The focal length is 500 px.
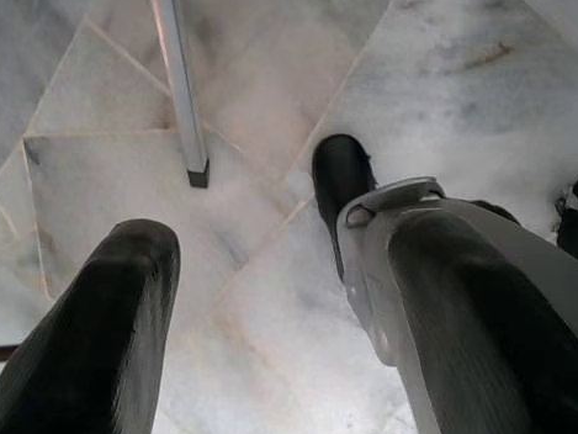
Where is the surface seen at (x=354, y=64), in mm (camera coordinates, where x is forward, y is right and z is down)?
(603, 77, -181)

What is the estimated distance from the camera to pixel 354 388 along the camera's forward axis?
651 millimetres

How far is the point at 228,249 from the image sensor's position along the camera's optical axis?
63.1cm

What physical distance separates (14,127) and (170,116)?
0.668 ft

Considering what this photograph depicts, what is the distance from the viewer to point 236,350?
646mm

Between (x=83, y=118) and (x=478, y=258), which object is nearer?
(x=478, y=258)

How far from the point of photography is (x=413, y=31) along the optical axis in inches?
23.55

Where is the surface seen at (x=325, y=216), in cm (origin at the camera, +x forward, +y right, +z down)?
(61.0, 4.3, 0.0)

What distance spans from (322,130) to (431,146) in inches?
5.21

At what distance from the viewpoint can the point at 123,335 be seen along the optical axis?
62 mm

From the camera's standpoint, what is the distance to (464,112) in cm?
61.1

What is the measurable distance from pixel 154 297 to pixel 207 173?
548 mm

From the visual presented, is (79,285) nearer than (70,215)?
Yes

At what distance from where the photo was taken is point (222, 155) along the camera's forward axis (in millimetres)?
617

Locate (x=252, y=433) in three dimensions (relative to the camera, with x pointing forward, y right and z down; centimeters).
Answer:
(66.0, -4.9, 28.4)

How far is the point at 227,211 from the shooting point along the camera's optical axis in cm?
62.5

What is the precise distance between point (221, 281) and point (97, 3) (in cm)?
37.4

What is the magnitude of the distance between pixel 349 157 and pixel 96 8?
0.35 meters

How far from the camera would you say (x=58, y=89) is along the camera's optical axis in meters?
0.61

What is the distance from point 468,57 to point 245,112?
0.884 ft

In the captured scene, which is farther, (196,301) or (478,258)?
(196,301)
